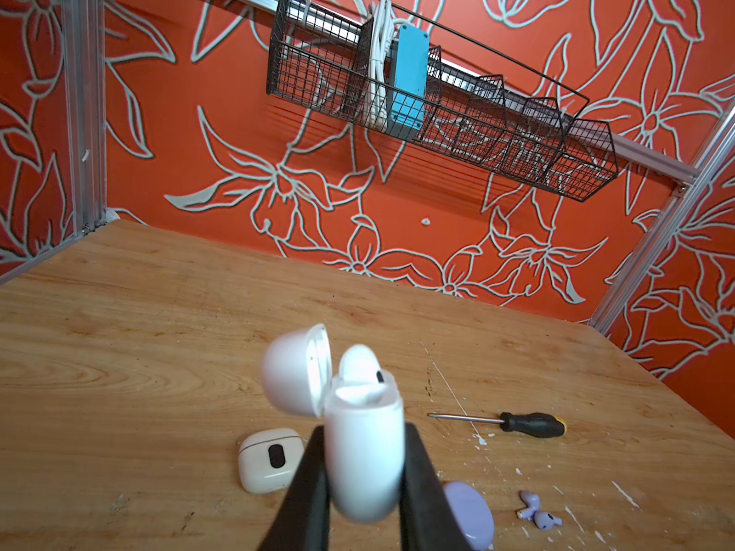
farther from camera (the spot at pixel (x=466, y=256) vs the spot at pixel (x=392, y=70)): The spot at pixel (x=466, y=256)
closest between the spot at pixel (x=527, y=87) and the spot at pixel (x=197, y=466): The spot at pixel (x=197, y=466)
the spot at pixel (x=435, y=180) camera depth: 0.642 metres
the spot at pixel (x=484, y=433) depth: 0.387 metres
